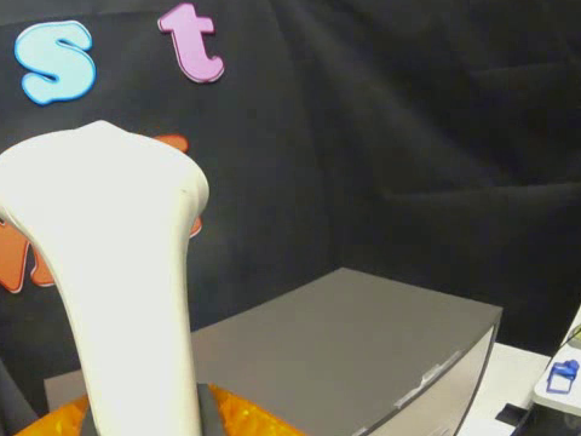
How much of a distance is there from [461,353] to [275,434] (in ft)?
1.326

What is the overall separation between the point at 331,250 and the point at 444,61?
912 millimetres

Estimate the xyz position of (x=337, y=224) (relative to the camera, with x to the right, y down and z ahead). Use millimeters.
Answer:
(184, 28, 1535)

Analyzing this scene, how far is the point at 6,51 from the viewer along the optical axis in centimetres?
74.8

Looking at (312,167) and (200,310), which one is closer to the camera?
(200,310)

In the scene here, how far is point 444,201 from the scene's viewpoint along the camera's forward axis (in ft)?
4.145

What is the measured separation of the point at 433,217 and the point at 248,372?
103.4 centimetres

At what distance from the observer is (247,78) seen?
1313mm

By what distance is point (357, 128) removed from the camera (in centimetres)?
140.4

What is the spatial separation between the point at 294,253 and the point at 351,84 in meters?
0.737

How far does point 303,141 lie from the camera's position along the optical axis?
1.475m

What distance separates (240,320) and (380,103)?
106.4 cm

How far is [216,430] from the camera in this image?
102 mm

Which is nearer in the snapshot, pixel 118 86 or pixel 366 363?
pixel 366 363

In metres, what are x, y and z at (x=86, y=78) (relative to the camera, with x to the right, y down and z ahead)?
(-0.521, -0.451, 0.911)

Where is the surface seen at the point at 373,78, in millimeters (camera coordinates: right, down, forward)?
(332, -557, 1329)

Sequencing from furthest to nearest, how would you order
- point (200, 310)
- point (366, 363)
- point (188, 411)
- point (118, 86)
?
point (200, 310) > point (118, 86) > point (366, 363) > point (188, 411)

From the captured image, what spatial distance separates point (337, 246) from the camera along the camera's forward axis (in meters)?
1.556

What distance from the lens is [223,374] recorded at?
43.7 centimetres

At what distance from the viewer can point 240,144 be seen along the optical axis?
50.14 inches

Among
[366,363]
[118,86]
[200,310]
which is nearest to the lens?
[366,363]

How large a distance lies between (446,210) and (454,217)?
0.040m

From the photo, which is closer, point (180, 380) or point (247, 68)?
point (180, 380)
